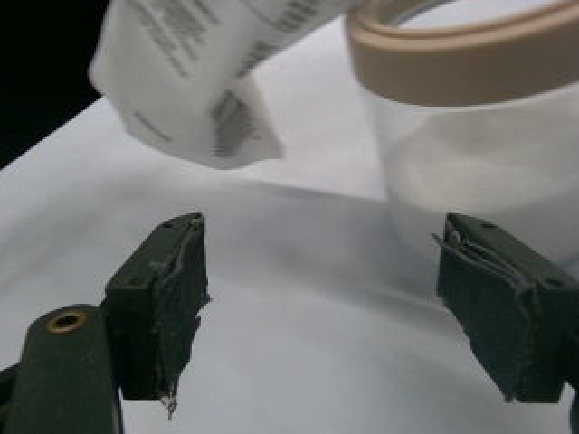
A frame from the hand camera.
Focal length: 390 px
(1) depth of the spot at pixel column 49, row 205
Solution: 30.6 cm
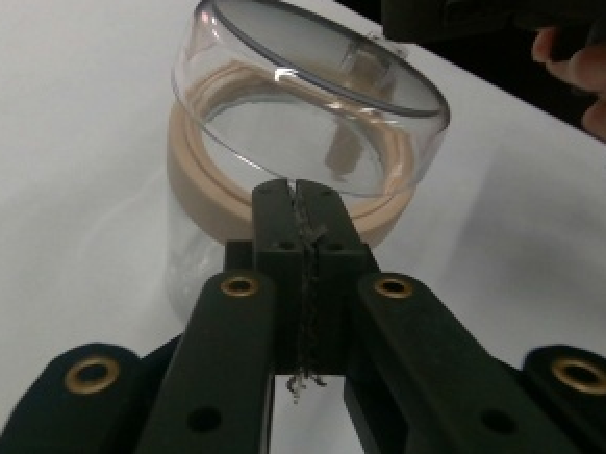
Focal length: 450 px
(2) depth of the spot at pixel column 327, row 325
Solution: 8.6 cm
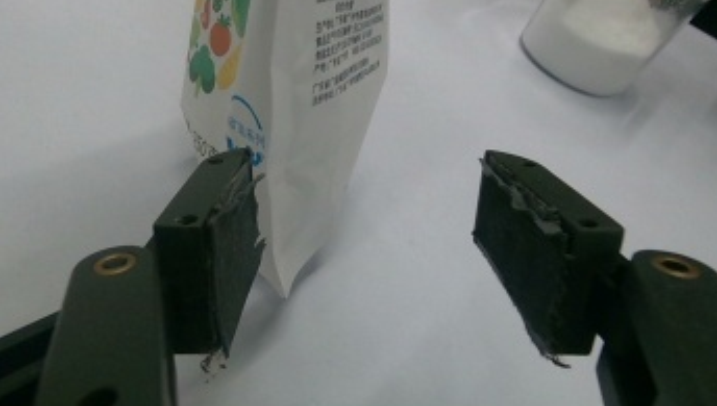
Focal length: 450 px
(3) depth of the spot at pixel column 142, row 311
Solution: 6.1 cm
